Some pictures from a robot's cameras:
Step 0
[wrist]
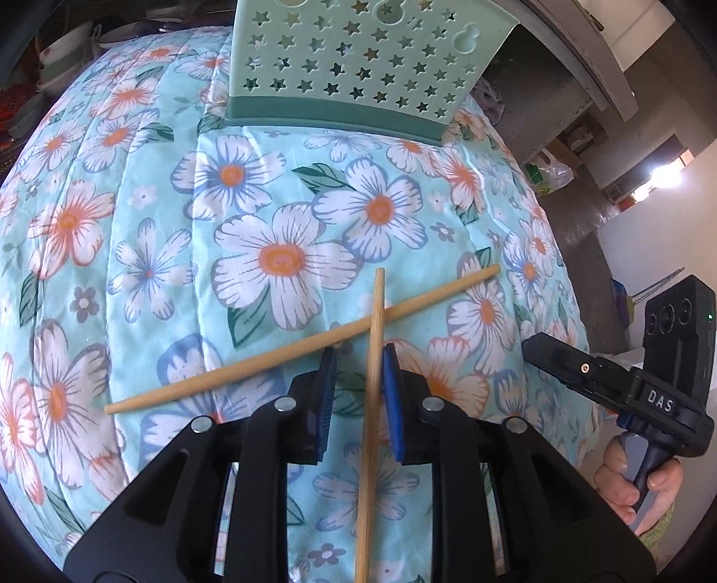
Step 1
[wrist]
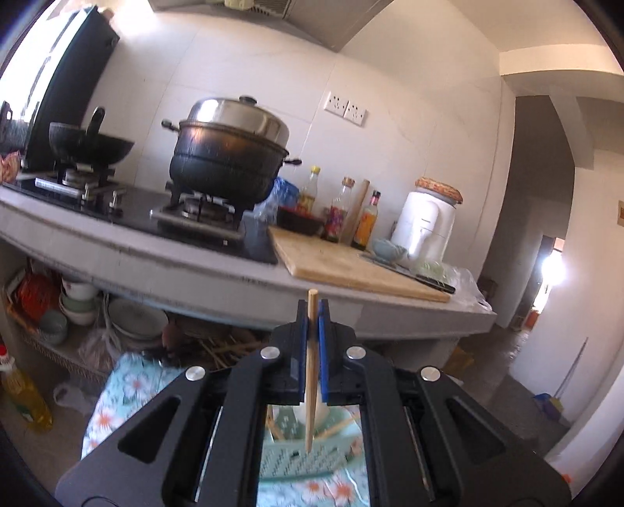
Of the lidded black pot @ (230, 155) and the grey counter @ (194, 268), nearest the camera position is the grey counter.
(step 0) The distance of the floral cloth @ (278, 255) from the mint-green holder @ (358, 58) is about 0.141 metres.
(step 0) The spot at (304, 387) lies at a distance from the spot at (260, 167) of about 0.125 metres.
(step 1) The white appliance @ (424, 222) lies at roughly 0.801 metres from the camera.
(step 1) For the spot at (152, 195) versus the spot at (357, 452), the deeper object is the spot at (152, 195).
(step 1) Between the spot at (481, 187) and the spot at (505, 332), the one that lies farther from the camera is the spot at (505, 332).
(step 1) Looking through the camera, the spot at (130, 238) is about 0.287 metres away.
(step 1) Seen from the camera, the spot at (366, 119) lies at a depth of 0.900 metres.
